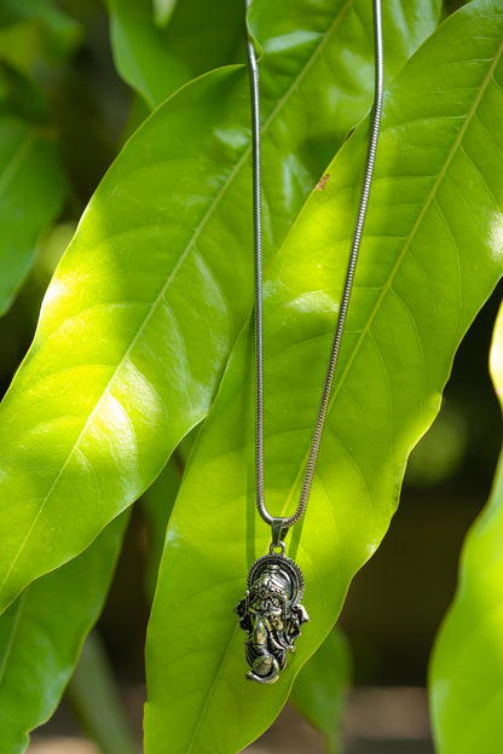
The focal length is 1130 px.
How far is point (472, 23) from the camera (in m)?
0.318
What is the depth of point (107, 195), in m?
0.327
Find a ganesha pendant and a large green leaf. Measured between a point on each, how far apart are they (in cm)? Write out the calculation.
Ganesha pendant: pixel (271, 615), depth ≈ 31.5 cm
Large green leaf: pixel (325, 689), depth ≈ 48.9 cm
Gap in the image plane ≈ 7.4 cm
Depth gap = 48.9 - 31.5 = 17.4 cm
Straight-line distance = √(gap in the image plane² + depth gap²) = √(7.4² + 17.4²) = 18.9 cm
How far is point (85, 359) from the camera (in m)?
0.323
